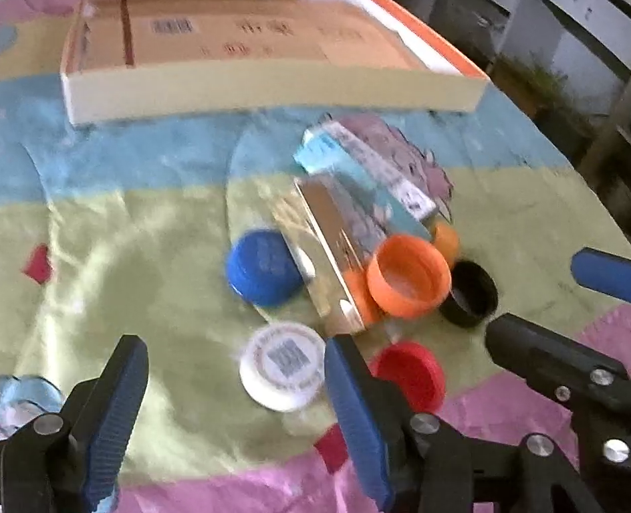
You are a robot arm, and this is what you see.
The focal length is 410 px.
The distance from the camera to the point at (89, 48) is 24.0 cm.
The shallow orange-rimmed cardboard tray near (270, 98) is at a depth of 24.4 cm.
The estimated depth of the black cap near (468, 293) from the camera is 18.0 cm.
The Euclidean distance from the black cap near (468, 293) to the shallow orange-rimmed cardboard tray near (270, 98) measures 16.5 cm.
